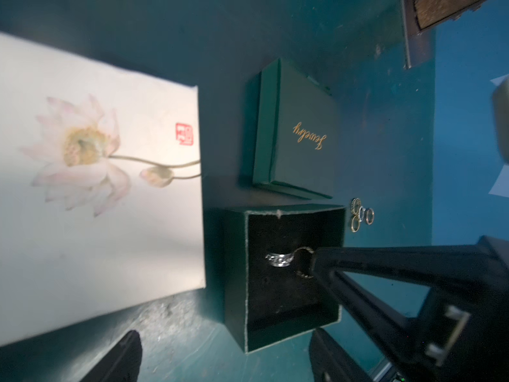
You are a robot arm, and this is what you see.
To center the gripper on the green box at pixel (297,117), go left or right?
Looks like right.
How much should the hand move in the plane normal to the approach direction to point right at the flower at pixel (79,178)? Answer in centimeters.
Move the gripper 5.2 centimeters to the left and 6.1 centimeters up.
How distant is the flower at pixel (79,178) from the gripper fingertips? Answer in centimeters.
It's 8.1 centimeters.
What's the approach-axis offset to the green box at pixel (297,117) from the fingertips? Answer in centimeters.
That'd be 10.8 centimeters.
